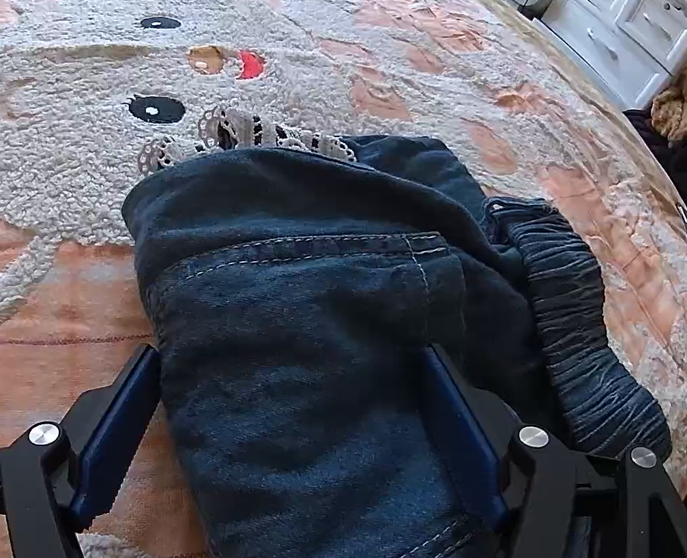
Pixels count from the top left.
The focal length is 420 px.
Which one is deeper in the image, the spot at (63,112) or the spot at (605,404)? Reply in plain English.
That's the spot at (63,112).
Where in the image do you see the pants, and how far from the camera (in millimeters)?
(322,303), 109 mm
